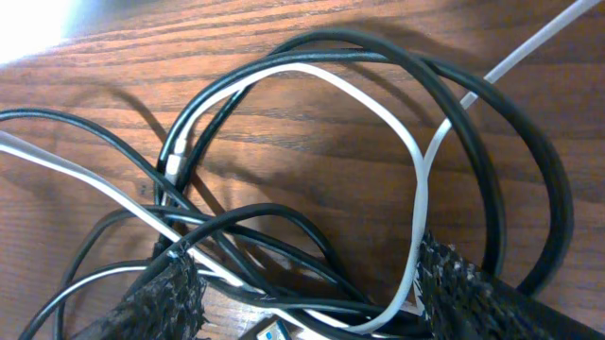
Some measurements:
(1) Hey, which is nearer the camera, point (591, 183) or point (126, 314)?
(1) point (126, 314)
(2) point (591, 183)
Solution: 1
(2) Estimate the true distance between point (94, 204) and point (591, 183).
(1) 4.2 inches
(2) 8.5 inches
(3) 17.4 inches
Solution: 2
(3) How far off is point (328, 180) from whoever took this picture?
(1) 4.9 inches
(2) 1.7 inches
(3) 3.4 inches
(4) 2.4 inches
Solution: 1
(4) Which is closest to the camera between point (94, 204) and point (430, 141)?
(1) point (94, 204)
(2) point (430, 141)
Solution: 2
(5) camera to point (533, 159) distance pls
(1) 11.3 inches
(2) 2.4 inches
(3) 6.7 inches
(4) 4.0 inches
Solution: 4
